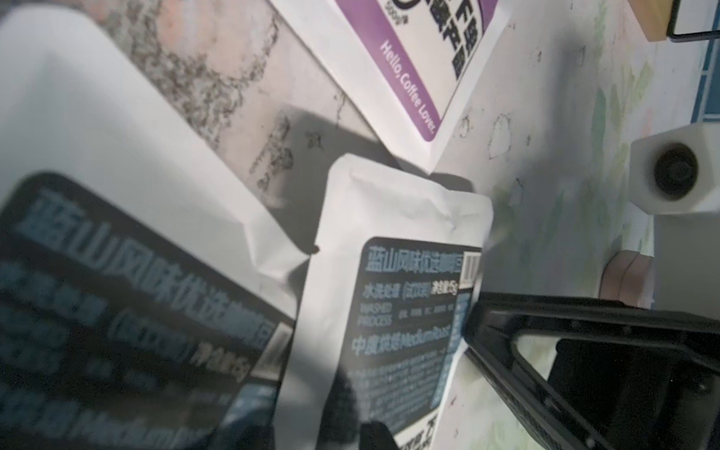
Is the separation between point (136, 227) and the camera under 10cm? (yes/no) Yes.
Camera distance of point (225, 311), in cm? It's about 8.2cm away.
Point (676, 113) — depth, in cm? Close to 51.8cm.
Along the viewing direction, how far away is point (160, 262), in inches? About 2.7in.
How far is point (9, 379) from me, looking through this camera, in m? It's about 0.055m away.
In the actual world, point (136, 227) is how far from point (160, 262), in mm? Best guess: 8mm.
